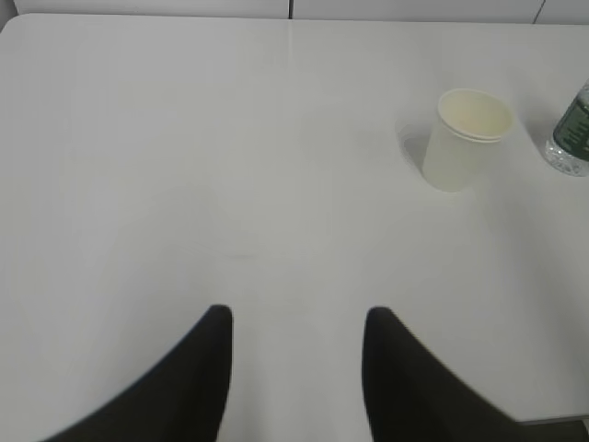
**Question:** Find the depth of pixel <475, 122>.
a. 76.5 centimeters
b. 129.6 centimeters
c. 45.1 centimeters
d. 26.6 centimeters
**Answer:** c

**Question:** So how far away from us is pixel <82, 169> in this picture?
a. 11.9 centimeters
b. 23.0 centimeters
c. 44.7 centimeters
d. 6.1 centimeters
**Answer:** c

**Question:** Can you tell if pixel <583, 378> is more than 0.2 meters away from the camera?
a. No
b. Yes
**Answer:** b

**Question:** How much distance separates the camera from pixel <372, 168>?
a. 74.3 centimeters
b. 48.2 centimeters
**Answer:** b

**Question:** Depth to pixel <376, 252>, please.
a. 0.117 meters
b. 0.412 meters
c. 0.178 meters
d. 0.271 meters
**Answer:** b

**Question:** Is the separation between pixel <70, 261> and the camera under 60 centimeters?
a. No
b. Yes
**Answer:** b

